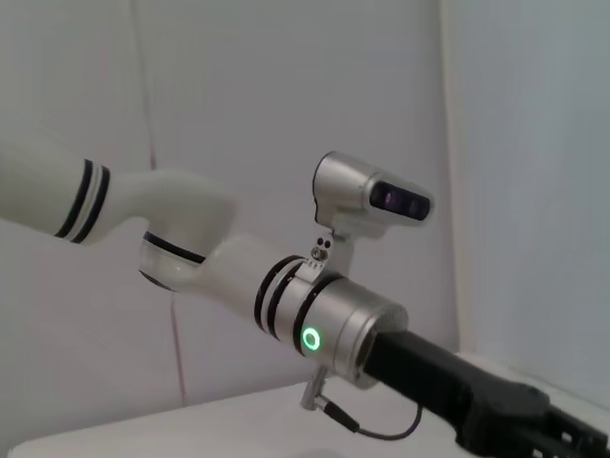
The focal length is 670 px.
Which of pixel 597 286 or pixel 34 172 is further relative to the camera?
pixel 597 286

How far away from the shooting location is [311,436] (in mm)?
643

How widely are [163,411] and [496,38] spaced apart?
55.7 centimetres

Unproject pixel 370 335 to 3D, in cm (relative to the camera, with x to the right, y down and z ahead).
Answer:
(4.0, 6.5, 41.0)

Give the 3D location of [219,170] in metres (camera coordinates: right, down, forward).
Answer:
(-0.097, -0.067, 0.760)

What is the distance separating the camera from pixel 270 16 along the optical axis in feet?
2.473

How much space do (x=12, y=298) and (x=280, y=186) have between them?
12.32 inches

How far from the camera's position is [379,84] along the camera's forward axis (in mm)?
805

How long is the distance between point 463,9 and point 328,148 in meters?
0.221

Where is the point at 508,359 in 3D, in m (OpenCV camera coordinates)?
(0.238, 0.153, 0.790)

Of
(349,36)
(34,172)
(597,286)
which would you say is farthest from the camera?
(349,36)

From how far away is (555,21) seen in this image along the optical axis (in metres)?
0.656

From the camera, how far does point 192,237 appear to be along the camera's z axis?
472mm

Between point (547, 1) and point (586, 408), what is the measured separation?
400 mm

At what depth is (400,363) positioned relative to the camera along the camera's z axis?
0.403m

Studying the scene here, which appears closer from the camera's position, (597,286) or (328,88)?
(597,286)

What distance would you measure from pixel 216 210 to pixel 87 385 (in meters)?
0.369

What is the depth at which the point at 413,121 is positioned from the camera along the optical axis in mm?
824

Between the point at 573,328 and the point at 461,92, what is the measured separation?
0.302 meters

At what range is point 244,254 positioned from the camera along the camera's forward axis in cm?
46.0

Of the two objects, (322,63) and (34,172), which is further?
(322,63)

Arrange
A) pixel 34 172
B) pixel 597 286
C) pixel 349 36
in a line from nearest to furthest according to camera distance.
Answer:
pixel 34 172 → pixel 597 286 → pixel 349 36

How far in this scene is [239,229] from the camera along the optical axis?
30.64 inches
